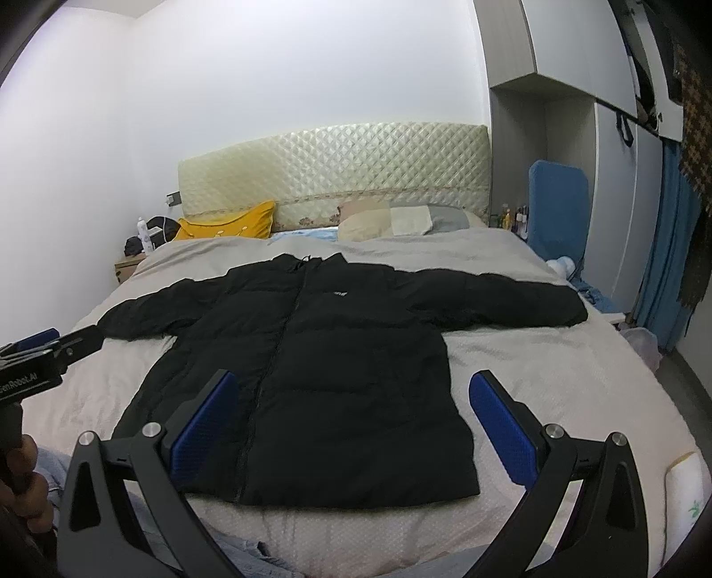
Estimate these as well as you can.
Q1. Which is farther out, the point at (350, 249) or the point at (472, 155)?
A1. point at (472, 155)

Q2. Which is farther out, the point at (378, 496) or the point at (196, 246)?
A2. point at (196, 246)

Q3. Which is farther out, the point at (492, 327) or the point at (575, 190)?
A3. point at (575, 190)

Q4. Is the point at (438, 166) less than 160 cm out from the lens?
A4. Yes.

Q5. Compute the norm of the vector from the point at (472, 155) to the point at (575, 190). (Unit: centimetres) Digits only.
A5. 55.2

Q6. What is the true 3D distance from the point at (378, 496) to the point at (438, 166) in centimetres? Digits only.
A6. 134.8

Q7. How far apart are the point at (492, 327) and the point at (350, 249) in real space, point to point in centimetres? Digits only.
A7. 56.4

